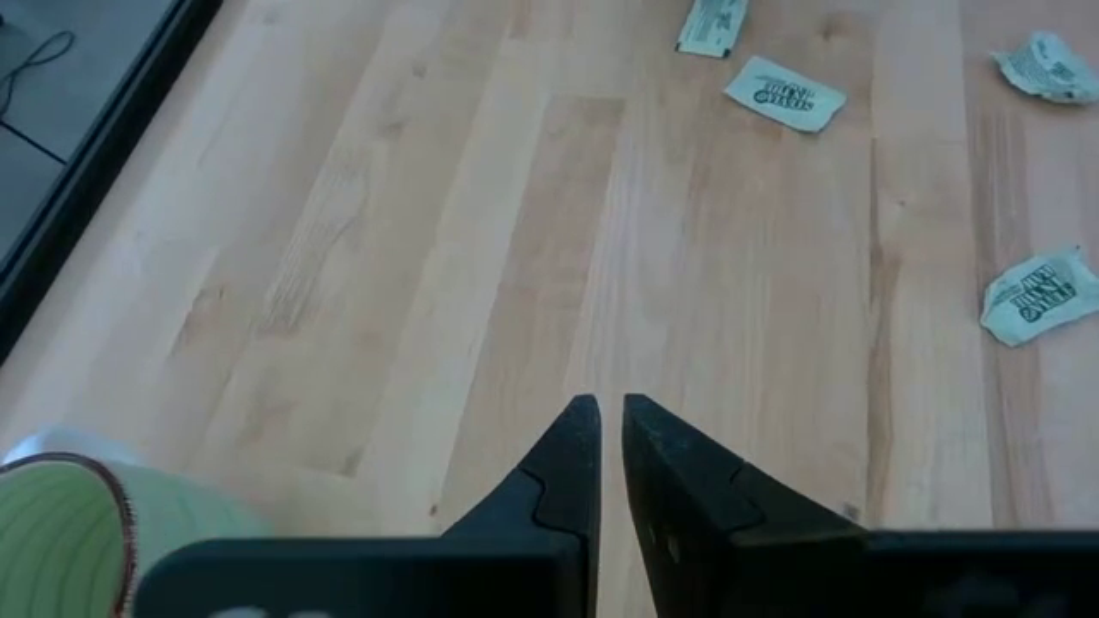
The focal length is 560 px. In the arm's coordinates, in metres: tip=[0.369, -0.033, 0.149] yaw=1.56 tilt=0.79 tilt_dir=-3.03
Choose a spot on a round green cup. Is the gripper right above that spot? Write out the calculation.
Round green cup: pixel (71, 517)
Spot straight below the gripper: (618, 503)
Offset right in the image ~ -0.211 m
Offset up in the image ~ -0.009 m
Image right, in the arm's axes = (cos(yaw), sin(yaw)) = (cos(1.56), sin(1.56)) = (0.011, 1.000)
Image up, in the arm's axes = (-sin(yaw), cos(yaw)) = (-1.000, 0.011)
Move = offset right * image right + offset up * image up = -0.211 * (0.011, 1.000) + (-0.009) * (-1.000, 0.011) = (0.007, -0.211) m
Target = tip + move = (0.369, -0.033) + (0.007, -0.211) = (0.376, -0.244) m
Length of the move = sqrt(0.007**2 + (-0.211)**2) = 0.211 m
Lined up (within 0.02 m)? 0.211 >= 0.02, so no
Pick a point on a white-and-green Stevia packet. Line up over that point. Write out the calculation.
White-and-green Stevia packet: pixel (1043, 294)
Spot straight below the gripper: (618, 503)
Offset right in the image ~ 0.199 m
Offset up in the image ~ 0.088 m
Image right, in the arm's axes = (cos(yaw), sin(yaw)) = (cos(1.56), sin(1.56)) = (0.011, 1.000)
Image up, in the arm's axes = (-sin(yaw), cos(yaw)) = (-1.000, 0.011)
Move = offset right * image right + offset up * image up = 0.199 * (0.011, 1.000) + 0.088 * (-1.000, 0.011) = (-0.086, 0.200) m
Target = tip + move = (0.369, -0.033) + (-0.086, 0.200) = (0.283, 0.167) m
Length of the move = sqrt((-0.086)**2 + 0.200**2) = 0.218 m
Lined up before moving (within 0.02 m)? 0.218 >= 0.02, so no
